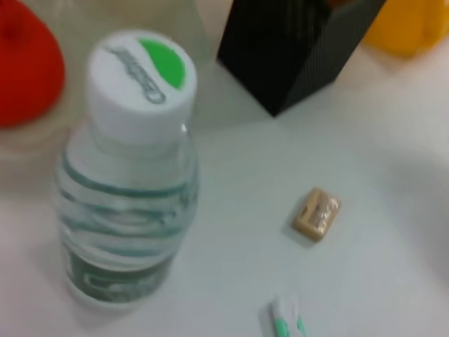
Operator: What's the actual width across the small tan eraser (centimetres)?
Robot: 2.1 cm
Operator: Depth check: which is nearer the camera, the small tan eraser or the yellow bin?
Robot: the small tan eraser
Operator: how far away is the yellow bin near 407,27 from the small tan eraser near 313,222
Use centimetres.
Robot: 18.9 cm
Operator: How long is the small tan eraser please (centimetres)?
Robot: 3.3 cm
